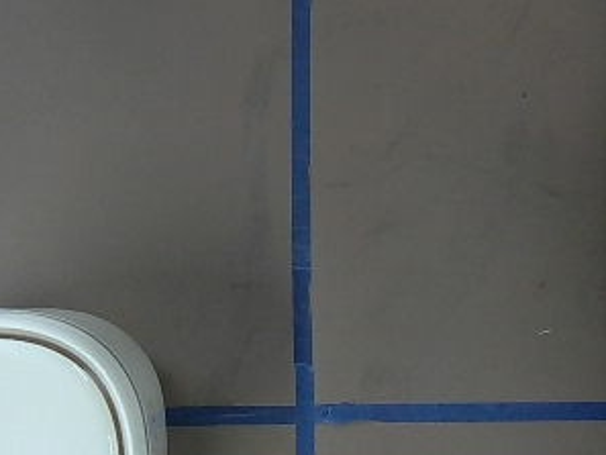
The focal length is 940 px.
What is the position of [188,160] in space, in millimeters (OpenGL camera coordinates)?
(-59, 34, -488)

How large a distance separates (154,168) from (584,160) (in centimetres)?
22.1

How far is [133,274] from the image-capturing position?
48.5 centimetres

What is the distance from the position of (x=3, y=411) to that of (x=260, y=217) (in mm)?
184

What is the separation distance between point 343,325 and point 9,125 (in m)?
0.20

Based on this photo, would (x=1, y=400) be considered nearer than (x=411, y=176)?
Yes

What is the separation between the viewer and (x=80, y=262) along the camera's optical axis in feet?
1.59

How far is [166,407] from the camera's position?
482 millimetres

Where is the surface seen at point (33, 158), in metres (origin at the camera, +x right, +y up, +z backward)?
(-0.138, 0.036, -0.485)

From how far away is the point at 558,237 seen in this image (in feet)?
1.62

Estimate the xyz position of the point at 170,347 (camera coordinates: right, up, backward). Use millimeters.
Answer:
(-69, -62, -484)

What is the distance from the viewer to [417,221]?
49.2 cm

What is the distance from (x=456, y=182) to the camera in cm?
49.4

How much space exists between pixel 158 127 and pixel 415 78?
5.27 inches

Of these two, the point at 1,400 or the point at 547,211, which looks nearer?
the point at 1,400

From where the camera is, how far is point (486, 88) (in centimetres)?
49.6

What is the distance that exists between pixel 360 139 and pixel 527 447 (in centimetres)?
18.3

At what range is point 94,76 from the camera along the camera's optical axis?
0.49 m

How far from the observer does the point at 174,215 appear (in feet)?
1.60

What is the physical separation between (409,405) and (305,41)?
0.639ft
